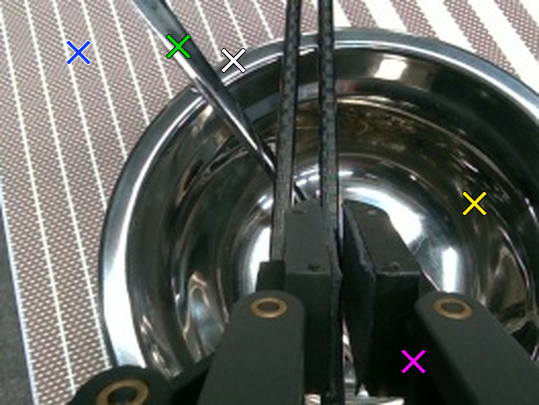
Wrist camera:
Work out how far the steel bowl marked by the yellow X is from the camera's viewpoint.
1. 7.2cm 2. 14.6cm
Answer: 2. 14.6cm
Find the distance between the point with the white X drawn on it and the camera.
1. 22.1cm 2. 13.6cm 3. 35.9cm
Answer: 2. 13.6cm
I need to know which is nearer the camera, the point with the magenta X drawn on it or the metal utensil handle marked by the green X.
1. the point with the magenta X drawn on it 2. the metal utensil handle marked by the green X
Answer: 1. the point with the magenta X drawn on it
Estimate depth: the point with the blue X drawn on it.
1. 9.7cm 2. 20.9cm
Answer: 2. 20.9cm
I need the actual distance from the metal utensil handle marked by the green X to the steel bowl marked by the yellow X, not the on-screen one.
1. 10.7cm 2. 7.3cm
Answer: 1. 10.7cm
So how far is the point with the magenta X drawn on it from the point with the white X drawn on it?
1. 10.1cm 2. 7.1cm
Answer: 1. 10.1cm
